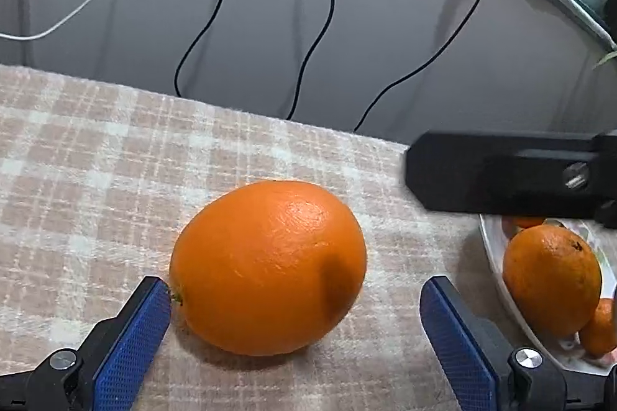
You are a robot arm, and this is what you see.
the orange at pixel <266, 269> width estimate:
7 cm
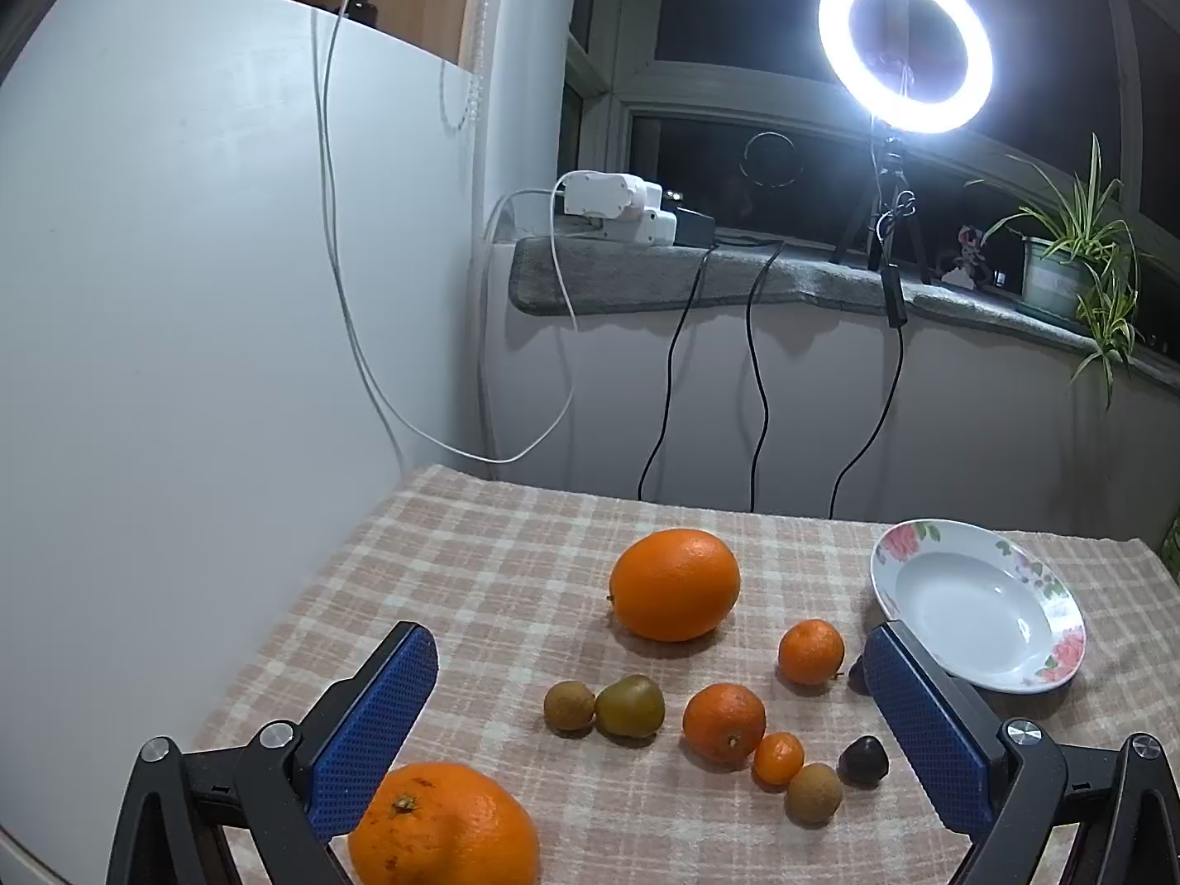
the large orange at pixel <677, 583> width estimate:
7 cm
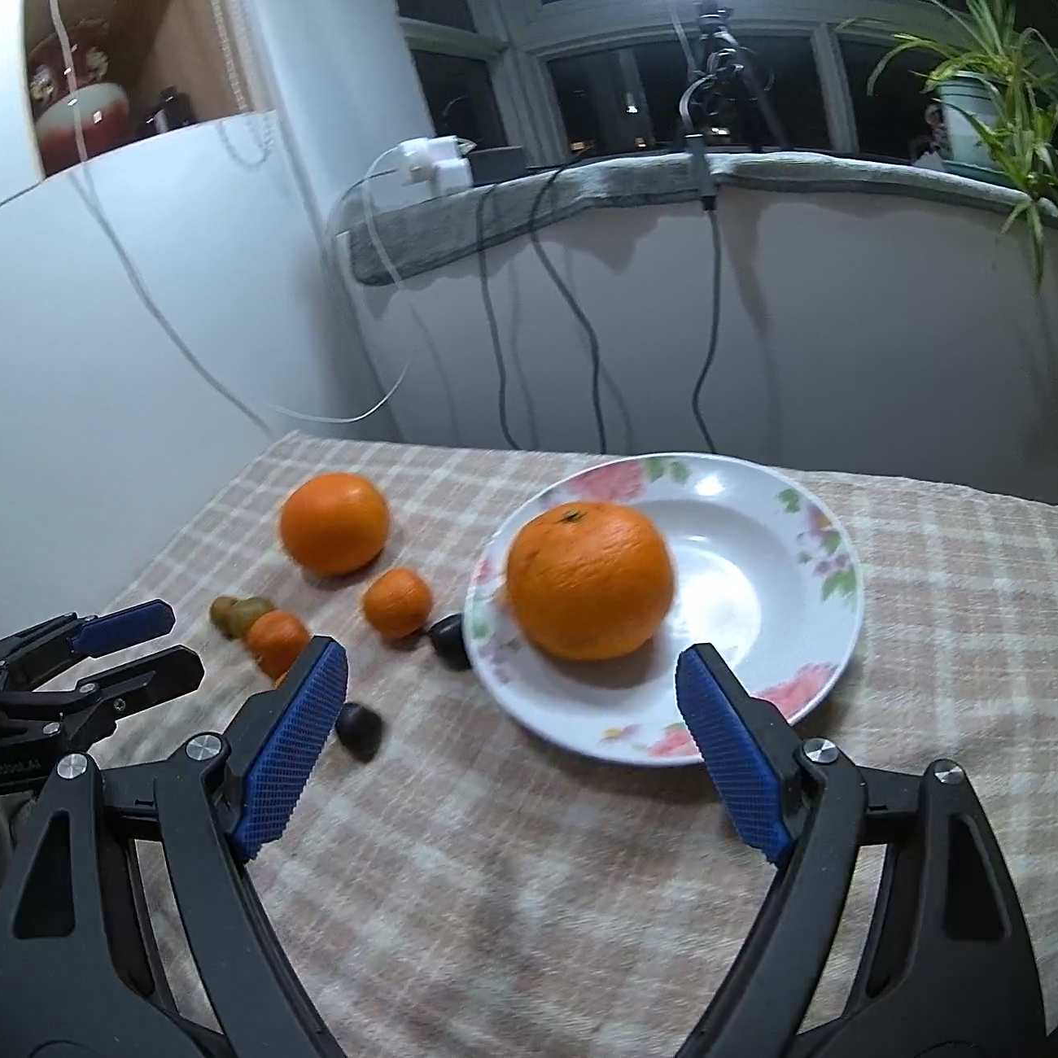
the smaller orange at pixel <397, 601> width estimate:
4 cm
